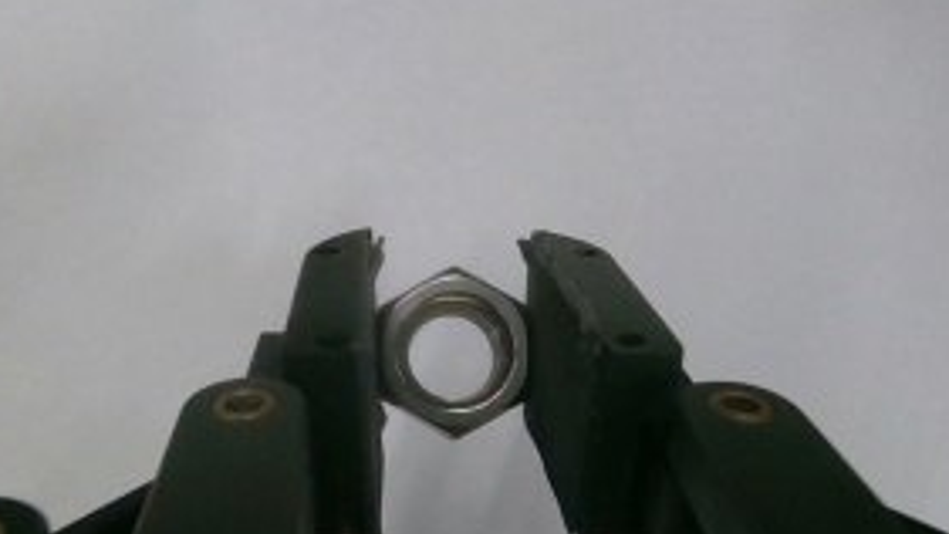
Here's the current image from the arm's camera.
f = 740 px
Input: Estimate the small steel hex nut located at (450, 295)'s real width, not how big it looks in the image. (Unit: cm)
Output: The small steel hex nut located at (450, 295): about 2.2cm.
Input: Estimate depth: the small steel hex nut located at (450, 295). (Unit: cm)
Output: Looks like 10.1cm.
